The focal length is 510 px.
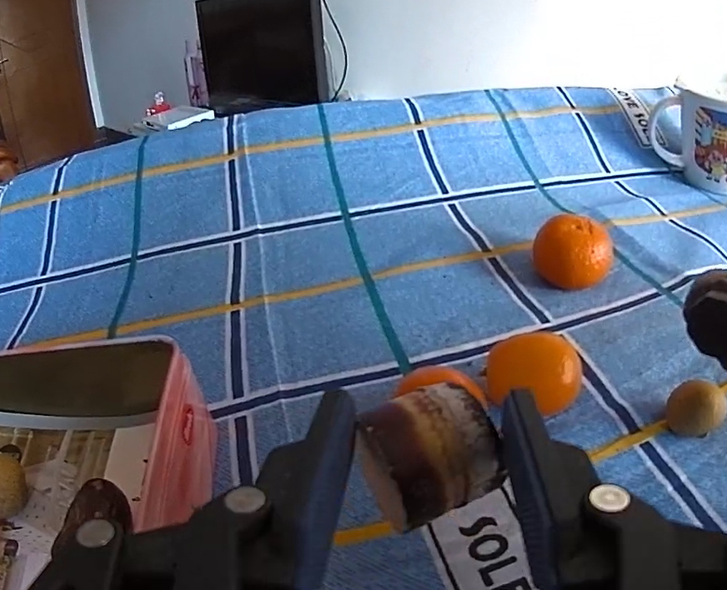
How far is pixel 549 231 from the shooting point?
0.269m

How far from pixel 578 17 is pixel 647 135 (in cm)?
82.0

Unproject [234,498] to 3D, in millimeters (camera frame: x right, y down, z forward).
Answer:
(-23, 35, 81)

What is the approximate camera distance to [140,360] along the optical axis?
195 millimetres

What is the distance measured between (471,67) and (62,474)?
4.582 feet

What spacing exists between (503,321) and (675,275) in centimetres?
11.7

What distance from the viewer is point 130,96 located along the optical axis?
10.513ft

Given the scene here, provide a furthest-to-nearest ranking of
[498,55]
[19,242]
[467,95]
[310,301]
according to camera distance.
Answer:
[498,55] → [467,95] → [19,242] → [310,301]

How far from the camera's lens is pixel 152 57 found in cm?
269.8

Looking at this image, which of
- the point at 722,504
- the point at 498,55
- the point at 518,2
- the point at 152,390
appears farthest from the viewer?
the point at 498,55

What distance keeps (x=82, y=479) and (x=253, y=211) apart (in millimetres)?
226

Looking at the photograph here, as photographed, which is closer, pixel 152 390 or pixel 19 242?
pixel 152 390

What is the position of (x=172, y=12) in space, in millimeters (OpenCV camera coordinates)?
(-1083, -1503, 2327)

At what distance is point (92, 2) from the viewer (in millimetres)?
3119

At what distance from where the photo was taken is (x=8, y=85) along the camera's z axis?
3.087m

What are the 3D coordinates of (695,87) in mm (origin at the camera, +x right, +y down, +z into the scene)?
(282, -180, 343)

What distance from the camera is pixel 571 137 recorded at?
41.2cm

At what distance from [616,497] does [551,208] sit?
0.316 metres

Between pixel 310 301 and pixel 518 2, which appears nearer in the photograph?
pixel 310 301

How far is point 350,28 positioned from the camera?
154.5 cm

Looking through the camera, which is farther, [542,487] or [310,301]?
[310,301]

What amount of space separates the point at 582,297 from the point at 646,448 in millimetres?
109

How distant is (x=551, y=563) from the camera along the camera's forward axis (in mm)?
69
